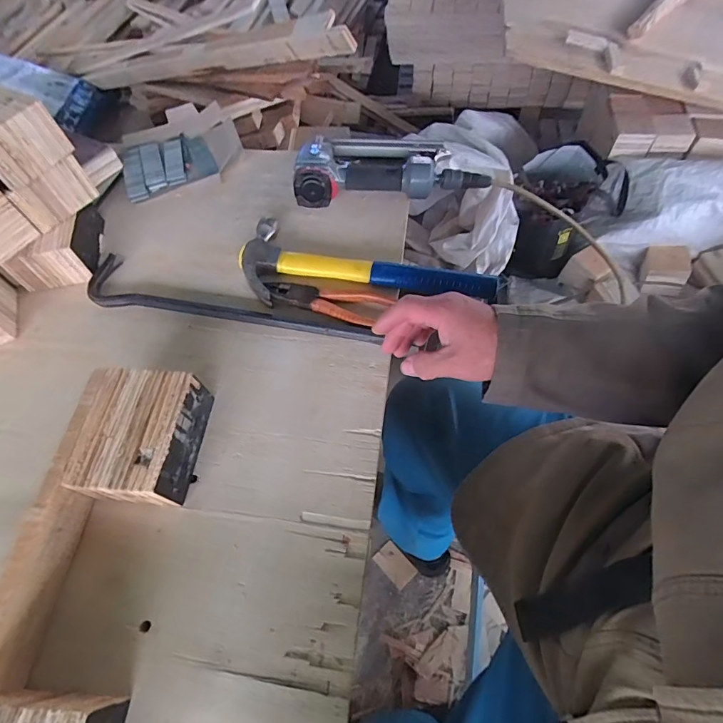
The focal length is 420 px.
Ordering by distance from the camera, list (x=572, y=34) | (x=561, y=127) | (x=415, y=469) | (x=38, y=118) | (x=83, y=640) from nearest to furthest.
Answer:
(x=83, y=640) → (x=38, y=118) → (x=415, y=469) → (x=572, y=34) → (x=561, y=127)

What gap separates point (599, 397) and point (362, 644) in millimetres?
783

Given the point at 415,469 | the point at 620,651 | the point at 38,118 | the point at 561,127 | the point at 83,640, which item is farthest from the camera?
the point at 561,127

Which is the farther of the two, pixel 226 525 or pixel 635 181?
pixel 635 181

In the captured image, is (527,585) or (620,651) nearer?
(620,651)

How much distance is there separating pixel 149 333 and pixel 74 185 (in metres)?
0.214

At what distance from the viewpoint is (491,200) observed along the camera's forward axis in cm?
100.0

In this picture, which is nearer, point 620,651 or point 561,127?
point 620,651

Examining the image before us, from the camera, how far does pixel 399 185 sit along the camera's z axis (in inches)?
24.03

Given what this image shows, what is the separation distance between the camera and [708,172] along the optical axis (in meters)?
1.046

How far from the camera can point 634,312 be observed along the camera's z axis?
0.358 meters

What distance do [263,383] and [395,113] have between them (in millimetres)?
1188

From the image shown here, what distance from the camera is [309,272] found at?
54.7cm

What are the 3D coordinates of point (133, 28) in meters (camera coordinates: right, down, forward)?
(-0.861, -1.257, 1.592)

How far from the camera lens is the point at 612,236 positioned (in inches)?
43.71

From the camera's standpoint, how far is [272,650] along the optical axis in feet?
1.170

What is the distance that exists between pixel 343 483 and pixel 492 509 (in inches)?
7.28

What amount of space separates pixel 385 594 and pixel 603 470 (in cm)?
67.1

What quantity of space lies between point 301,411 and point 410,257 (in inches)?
31.20

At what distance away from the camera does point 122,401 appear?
414 millimetres

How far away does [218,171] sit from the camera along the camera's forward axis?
660 millimetres

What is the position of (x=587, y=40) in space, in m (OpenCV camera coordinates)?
(0.552, -0.786, 1.030)

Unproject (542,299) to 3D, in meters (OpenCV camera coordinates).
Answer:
(0.486, -0.166, 1.133)
